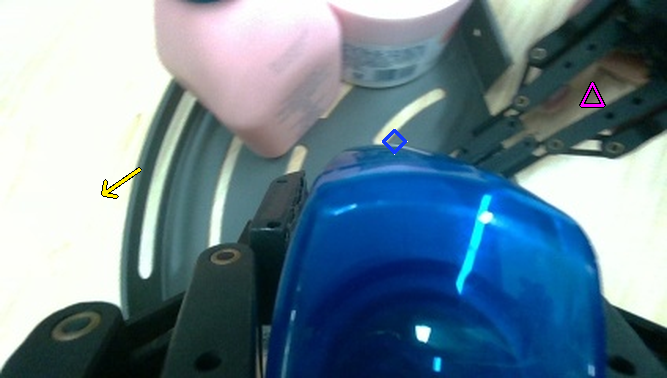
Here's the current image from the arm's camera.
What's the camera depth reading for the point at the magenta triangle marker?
Approximately 21.3 centimetres.

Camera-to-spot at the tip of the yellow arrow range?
Approximately 21.2 centimetres.

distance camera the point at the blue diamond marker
Approximately 21.2 centimetres.

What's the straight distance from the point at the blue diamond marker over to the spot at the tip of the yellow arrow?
Approximately 18.5 centimetres.

